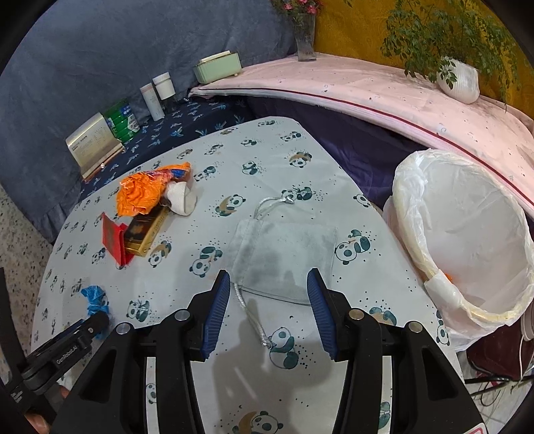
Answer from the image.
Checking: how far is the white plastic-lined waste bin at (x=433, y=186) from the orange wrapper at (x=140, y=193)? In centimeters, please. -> About 43.2 cm apart.
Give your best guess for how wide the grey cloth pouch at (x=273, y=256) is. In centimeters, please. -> 9.8 cm, roughly.
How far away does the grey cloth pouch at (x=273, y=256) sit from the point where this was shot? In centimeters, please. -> Its depth is about 18.8 cm.
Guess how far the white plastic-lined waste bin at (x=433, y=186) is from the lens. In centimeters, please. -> Maybe 25.6 cm.
